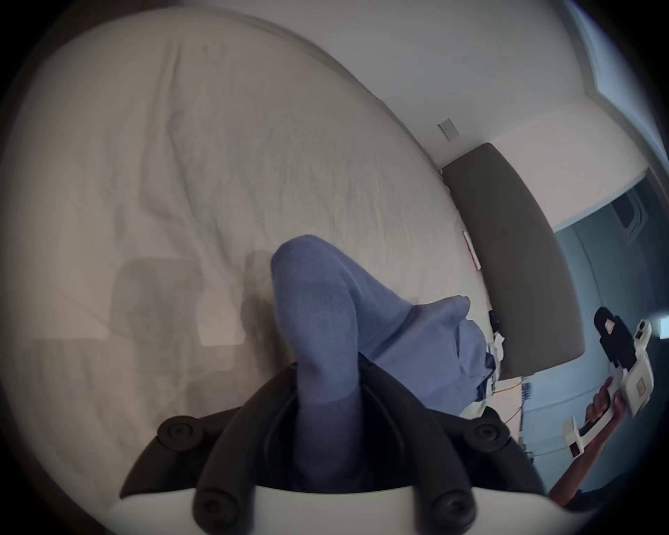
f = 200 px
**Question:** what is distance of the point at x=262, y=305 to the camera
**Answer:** 0.106 meters.

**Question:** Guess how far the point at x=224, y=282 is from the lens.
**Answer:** 0.095 meters.

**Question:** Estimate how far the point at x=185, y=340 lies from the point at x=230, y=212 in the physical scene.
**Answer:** 0.078 meters.

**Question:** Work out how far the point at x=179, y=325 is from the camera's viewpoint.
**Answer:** 0.072 meters.

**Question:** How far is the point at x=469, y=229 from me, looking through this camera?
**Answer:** 1.021 meters.

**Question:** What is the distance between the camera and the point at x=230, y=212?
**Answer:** 0.109 meters.

